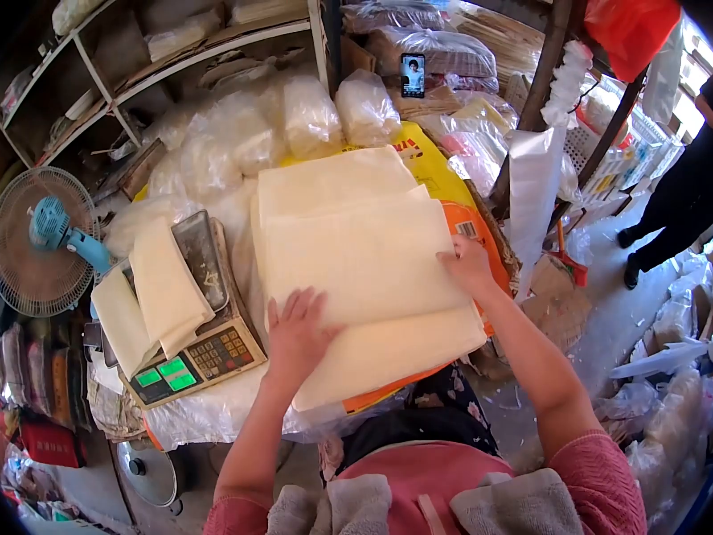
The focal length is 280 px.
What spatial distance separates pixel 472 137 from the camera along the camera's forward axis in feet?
2.111

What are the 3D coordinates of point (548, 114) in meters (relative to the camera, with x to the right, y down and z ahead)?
(0.288, -0.232, 0.289)

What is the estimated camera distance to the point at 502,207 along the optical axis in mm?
529

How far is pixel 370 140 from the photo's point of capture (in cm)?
65.7

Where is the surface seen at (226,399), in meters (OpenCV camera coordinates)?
(-0.240, 0.241, 0.423)

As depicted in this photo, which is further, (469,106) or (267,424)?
(469,106)

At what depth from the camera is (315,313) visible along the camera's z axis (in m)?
0.391

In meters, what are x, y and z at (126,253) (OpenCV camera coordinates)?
(-0.543, -0.037, 0.479)

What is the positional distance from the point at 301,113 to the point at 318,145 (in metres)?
0.099

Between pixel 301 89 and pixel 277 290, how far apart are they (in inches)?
21.79

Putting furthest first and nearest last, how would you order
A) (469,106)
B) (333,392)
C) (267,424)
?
(469,106) → (333,392) → (267,424)

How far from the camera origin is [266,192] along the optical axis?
554 mm

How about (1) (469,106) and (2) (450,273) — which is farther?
(1) (469,106)

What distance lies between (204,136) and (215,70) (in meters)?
1.187

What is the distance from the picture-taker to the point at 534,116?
325mm

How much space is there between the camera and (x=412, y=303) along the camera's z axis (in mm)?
414

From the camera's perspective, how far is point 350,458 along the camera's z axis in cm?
42.4

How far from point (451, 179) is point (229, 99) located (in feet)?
2.297

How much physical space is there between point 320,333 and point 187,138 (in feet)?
2.190

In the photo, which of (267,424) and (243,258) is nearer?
(267,424)

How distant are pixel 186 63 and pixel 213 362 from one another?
2.782 feet

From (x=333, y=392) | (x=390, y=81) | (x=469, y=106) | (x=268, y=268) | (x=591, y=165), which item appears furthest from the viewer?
(x=390, y=81)

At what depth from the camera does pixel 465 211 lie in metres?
0.562
